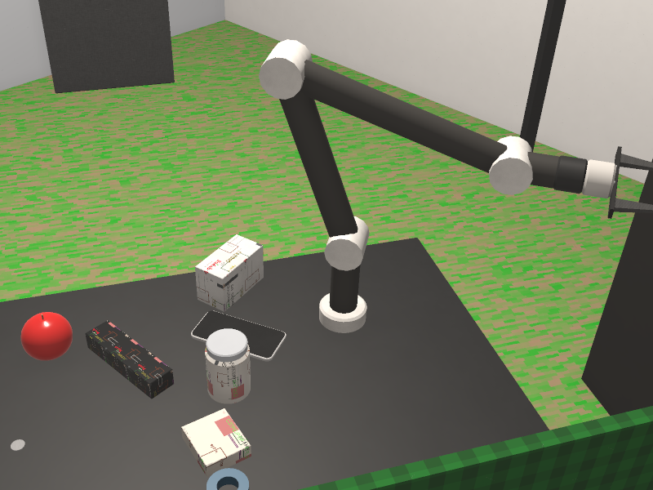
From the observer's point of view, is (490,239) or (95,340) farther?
(490,239)

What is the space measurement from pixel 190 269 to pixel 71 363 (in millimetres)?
1230

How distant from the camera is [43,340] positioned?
1.296 m

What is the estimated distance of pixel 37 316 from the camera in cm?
132.1

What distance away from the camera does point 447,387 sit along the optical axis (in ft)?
4.355

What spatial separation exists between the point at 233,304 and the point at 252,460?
1.211 ft

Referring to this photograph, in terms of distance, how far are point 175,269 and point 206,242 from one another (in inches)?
7.09

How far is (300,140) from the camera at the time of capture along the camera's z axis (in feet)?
4.035

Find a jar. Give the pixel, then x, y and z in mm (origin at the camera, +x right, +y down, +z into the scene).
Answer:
(228, 366), at (-155, 191, 1221)

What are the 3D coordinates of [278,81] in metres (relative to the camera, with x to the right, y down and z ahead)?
(-0.072, -0.246, 1.166)

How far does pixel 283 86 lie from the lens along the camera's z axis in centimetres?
117.0

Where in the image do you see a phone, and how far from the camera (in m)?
(255, 333), 1.406 m

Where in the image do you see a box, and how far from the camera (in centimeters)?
(229, 272), 143.1 centimeters

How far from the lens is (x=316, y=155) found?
1.241 m

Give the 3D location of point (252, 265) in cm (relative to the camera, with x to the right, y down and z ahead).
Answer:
(-14.2, 4.0, 149.6)

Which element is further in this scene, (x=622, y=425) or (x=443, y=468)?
(x=622, y=425)

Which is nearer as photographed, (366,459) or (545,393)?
(366,459)

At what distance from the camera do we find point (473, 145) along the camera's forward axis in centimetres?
120.7

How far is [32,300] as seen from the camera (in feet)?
4.824

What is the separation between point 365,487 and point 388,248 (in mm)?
883
